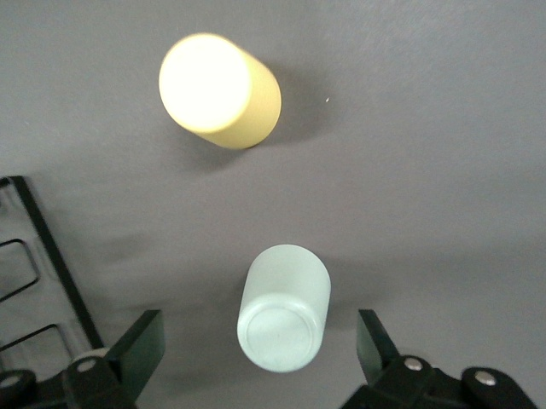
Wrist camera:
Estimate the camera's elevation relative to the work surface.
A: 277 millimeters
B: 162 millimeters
A: 277 millimeters

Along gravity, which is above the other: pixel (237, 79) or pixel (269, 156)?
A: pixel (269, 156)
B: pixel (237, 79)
B: pixel (237, 79)

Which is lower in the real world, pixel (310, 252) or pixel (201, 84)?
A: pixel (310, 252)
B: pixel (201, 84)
A: pixel (310, 252)

